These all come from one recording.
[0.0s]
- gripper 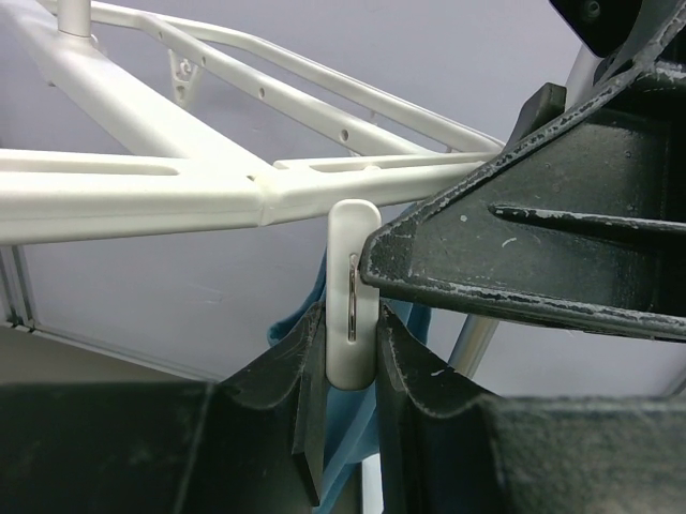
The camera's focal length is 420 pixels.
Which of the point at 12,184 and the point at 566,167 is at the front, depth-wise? The point at 12,184.
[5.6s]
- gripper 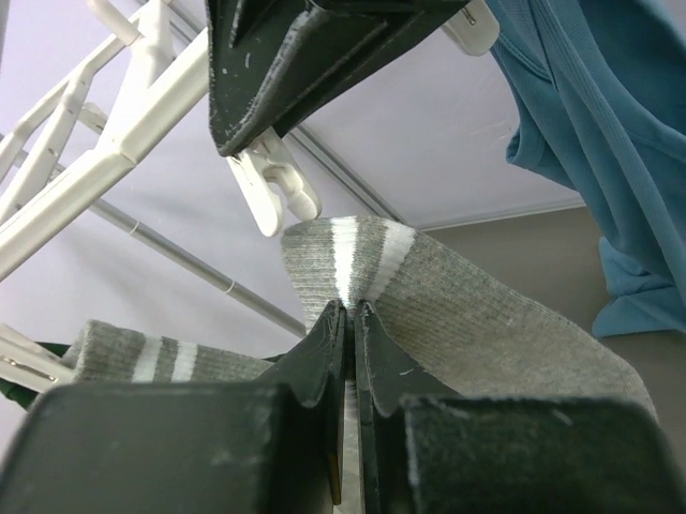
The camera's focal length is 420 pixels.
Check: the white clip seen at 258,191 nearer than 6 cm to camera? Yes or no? No
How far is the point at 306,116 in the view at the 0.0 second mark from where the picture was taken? 21.7 cm from the camera.
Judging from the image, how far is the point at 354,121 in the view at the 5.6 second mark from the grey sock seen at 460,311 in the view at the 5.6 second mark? Best guess: 61.4 cm.
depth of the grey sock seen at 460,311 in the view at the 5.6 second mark Close to 14.3 cm.
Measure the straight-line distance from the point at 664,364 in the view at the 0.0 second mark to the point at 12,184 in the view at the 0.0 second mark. It's about 72.7 cm.
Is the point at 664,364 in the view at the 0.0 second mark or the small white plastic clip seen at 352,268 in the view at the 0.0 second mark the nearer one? The small white plastic clip seen at 352,268 in the view at the 0.0 second mark, by the look of it.
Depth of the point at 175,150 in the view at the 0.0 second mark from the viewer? 11.9 cm.
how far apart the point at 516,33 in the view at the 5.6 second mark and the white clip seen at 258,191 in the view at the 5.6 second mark ~18.1 cm
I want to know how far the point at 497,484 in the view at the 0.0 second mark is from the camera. Estimated at 2.9 cm.
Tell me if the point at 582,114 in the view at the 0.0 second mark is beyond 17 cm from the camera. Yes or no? No
